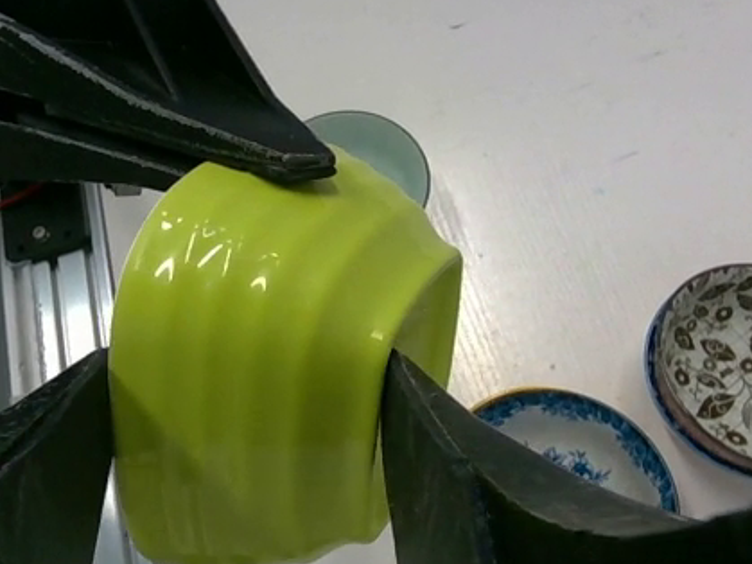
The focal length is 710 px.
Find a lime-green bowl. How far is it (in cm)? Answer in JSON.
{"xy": [268, 299], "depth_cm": 12.8}
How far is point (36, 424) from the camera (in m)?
0.102
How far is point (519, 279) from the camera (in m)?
0.473
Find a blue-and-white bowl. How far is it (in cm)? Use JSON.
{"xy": [575, 430], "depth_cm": 39.3}
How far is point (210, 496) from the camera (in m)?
0.137
